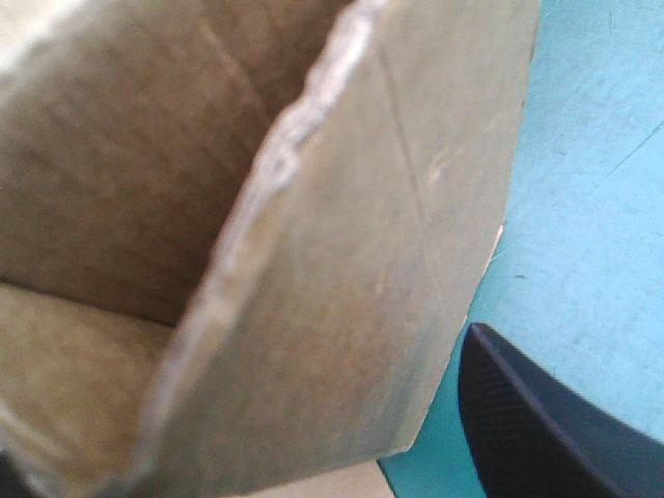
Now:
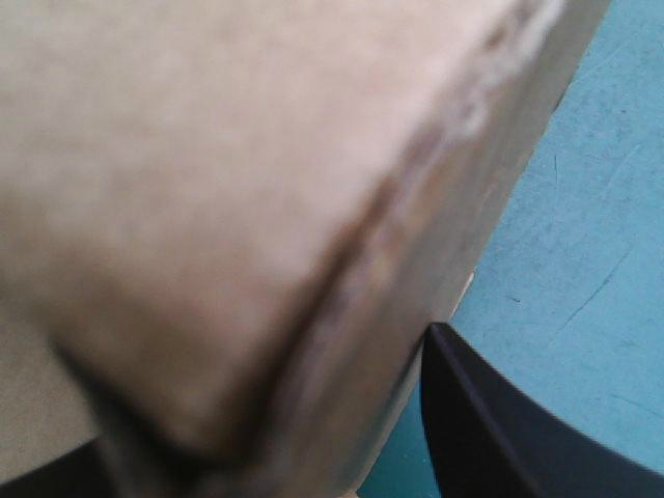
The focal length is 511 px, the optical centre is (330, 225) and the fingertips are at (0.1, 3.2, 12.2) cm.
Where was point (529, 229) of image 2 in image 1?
[580, 86]
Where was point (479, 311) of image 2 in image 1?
[527, 166]
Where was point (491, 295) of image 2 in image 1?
[538, 150]
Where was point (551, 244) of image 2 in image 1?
[601, 98]
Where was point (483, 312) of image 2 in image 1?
[531, 167]
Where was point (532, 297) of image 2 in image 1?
[580, 149]
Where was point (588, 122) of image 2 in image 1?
out of view
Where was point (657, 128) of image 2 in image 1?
out of view
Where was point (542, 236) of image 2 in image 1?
[592, 91]
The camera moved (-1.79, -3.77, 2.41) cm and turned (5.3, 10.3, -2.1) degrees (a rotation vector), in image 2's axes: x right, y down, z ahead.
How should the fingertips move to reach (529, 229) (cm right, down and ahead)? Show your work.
Match in image 1: (580, 86)
Lens distortion: small
Corrected for the turn = (580, 86) rotated by (-5.3, -10.3, 2.1) degrees = (474, 150)
Shift in y = 150 - 229 = -79 px
Pixels from centre = 150 - 225 = -75 px
Depth = (focal length * move down - pixels from centre * move ahead) / shift = (511 * (-3.77) - (-75) * 2.41) / (-79) = (-1926.47 - (-180.75)) / (-79) = -1745.72 / (-79) = 22.1 cm
Right of the camera = (x - centre x) * depth / focal length = (529 - 330) * 22.1 / 511 = 8.6 cm
Down from the camera = (y - centre y) * depth / focal length = (229 - 225) * 22.1 / 511 = 0.2 cm
From the fingertips = (right, down, depth) - fingertips = (8.6, 0.2, 22.1) - (0.1, 3.2, 12.2) = (8.5, -3.0, 9.9) cm
Between the fingers? no
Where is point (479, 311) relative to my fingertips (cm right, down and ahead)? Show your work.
Match in image 1: (527, 166)
Lens distortion: small
Corrected for the turn = (527, 166) rotated by (-5.3, -10.3, 2.1) degrees = (428, 221)
Shift in y = 221 - 311 = -90 px
Pixels from centre = 221 - 225 = -4 px
Depth = (focal length * move down - pixels from centre * move ahead) / shift = (511 * (-3.77) - (-4) * 2.41) / (-90) = (-1926.47 - (-9.64)) / (-90) = -1916.83 / (-90) = 21.3 cm
Right of the camera = (x - centre x) * depth / focal length = (479 - 330) * 21.3 / 511 = 6.2 cm
Down from the camera = (y - centre y) * depth / focal length = (311 - 225) * 21.3 / 511 = 3.6 cm
From the fingertips = (right, down, depth) - fingertips = (6.2, 3.6, 21.3) - (0.1, 3.2, 12.2) = (6.1, 0.4, 9.1) cm
Between the fingers? no
